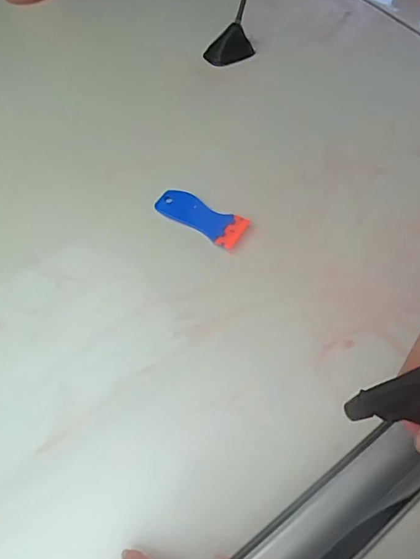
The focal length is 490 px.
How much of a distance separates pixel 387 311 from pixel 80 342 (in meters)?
0.28

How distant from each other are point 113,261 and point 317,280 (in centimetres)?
19.8

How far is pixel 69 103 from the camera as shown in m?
1.21

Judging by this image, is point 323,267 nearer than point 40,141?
Yes

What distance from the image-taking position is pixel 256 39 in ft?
2.09

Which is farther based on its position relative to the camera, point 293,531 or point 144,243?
point 144,243

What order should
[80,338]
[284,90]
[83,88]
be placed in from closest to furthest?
[80,338] < [284,90] < [83,88]

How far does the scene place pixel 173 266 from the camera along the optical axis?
470 millimetres

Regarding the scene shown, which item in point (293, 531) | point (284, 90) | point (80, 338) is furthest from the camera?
point (284, 90)

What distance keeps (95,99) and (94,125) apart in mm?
60

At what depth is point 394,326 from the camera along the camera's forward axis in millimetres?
441

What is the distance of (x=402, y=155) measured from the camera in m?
0.54

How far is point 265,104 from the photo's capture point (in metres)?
0.67

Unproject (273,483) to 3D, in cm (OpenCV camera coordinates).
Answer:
(5.2, 16.7, 40.5)

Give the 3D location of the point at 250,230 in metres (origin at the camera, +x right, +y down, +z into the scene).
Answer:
(0.040, -0.049, 0.484)

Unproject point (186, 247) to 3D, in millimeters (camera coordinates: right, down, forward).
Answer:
(-23, -32, 481)

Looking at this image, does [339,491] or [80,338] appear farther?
[80,338]

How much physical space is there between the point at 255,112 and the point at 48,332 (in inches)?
16.98

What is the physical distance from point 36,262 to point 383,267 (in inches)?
13.44

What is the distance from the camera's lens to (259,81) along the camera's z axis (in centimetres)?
64.7

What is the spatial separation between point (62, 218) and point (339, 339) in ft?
3.24

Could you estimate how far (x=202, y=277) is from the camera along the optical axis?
0.46m

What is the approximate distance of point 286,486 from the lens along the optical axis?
1.321 ft
